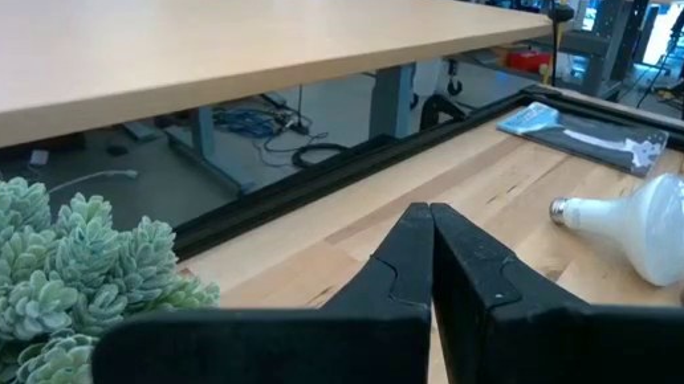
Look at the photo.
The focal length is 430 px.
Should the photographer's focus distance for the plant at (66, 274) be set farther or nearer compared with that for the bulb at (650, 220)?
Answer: nearer
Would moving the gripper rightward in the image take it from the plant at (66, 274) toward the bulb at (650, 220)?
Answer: yes
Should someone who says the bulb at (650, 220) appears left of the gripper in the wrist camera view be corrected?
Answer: yes
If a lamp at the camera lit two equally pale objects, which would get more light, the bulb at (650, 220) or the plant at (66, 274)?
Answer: the plant
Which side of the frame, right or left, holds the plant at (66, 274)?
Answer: left
